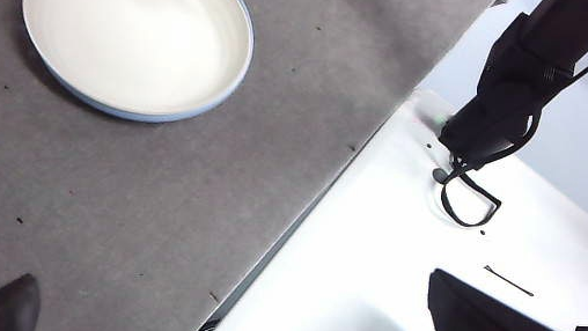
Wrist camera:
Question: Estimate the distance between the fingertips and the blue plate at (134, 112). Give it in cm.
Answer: 35.1

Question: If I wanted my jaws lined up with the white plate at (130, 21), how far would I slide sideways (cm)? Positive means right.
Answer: -10.4

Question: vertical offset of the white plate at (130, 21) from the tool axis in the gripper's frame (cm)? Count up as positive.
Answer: 1.8

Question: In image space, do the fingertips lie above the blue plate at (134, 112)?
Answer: no

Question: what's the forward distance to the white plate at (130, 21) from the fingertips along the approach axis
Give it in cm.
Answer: 42.5

